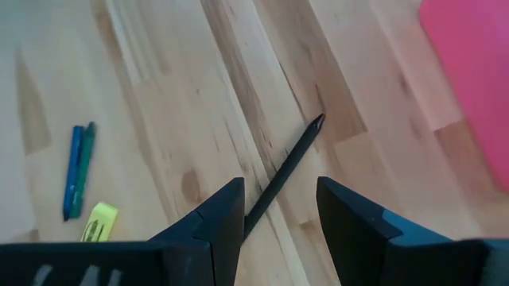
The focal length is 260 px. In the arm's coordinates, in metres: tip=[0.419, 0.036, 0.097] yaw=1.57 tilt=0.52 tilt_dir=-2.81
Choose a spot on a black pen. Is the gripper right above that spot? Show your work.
Black pen: pixel (288, 168)
Where the gripper would land: (296, 182)
Gap right in the picture ≈ -0.006 m
Gap up in the picture ≈ 0.011 m
Picture right, in the arm's axes = (cos(yaw), sin(yaw)) = (cos(1.57), sin(1.57)) = (0.001, 1.000)
Picture up, in the arm's axes = (-sin(yaw), cos(yaw)) = (-1.000, 0.001)
Move = gap right × picture right + gap up × picture up = -0.006 × (0.001, 1.000) + 0.011 × (-1.000, 0.001) = (-0.011, -0.006) m
Target = tip + move = (0.419, 0.036) + (-0.011, -0.006) = (0.408, 0.030) m
Length of the move = √((-0.011)² + (-0.006)²) = 0.013 m
Lined up (within 0.02 m)? 0.013 < 0.02, so yes
